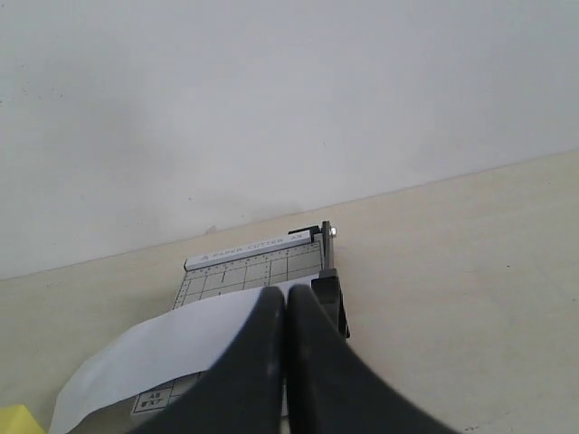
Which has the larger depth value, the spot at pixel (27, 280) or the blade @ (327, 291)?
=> the spot at pixel (27, 280)
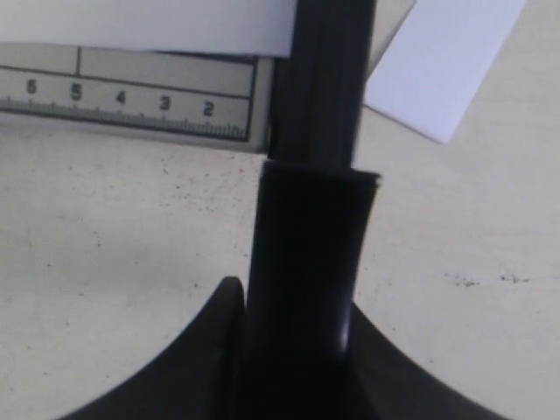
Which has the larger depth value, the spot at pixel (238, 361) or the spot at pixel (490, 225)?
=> the spot at pixel (490, 225)
